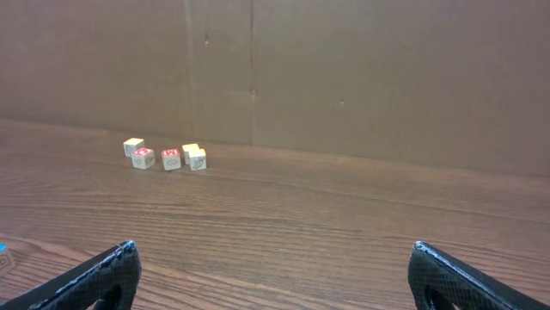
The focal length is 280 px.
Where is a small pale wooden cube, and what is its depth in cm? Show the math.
Pixel: (143, 155)
Opposite edges: (133, 160), (154, 157)
Size in the image = √((154 − 133)² + (160 − 157)²) = 21 px
True size ≈ 4.0 cm
Depth = focal length × true size ÷ size in the image = 280 × 4.0 ÷ 21 = 53.3 cm
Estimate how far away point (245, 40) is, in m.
0.564
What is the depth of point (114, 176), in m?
0.506
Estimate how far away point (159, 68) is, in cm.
63.0
